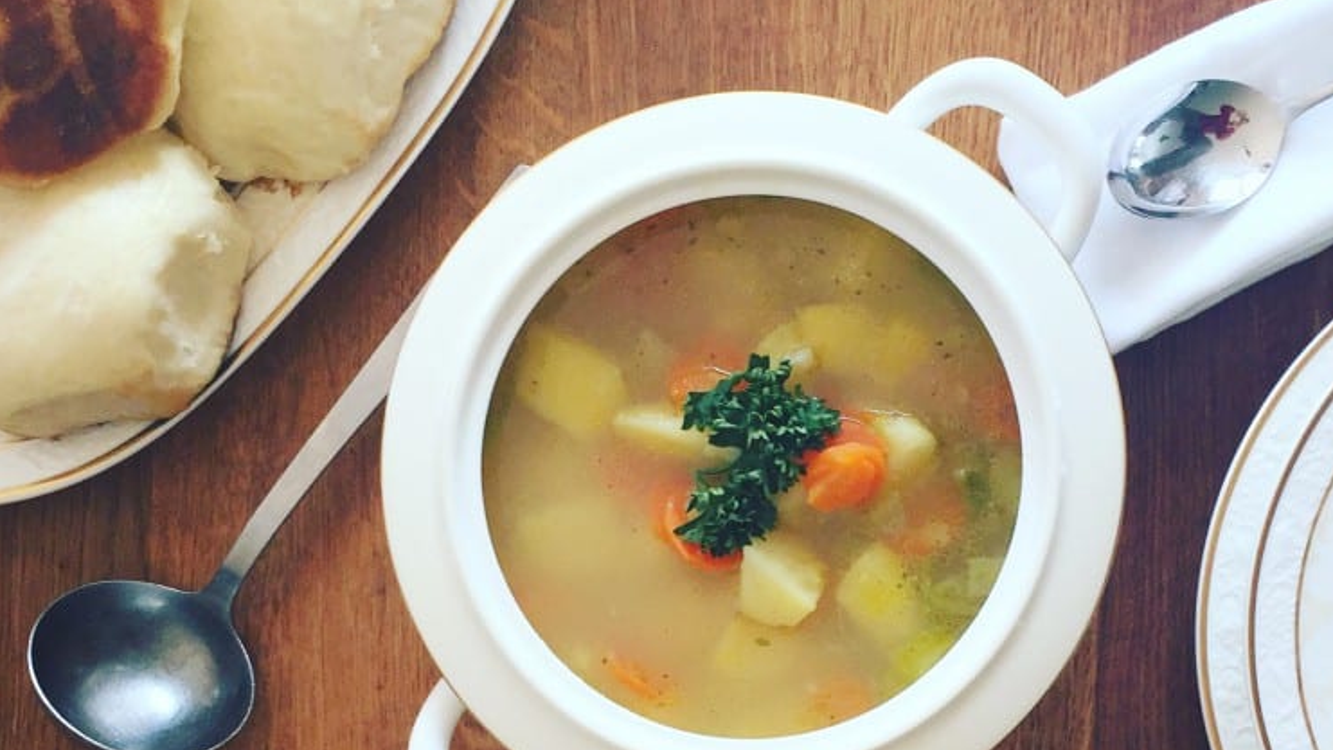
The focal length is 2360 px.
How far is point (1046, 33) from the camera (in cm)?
80.9
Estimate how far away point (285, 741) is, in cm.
83.2
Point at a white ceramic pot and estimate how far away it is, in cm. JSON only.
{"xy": [1028, 571], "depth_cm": 67.7}
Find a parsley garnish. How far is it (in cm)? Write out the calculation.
Location: (758, 446)
Opposite edges: (709, 553), (787, 360)
Size in pixels = sqrt((787 - 709)^2 + (553 - 360)^2) = 208 px
Actual size: about 6.1 cm
Depth = focal length * actual size / size in pixels = 2360 * 6.1 / 208 = 69.2 cm
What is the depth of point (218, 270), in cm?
78.8
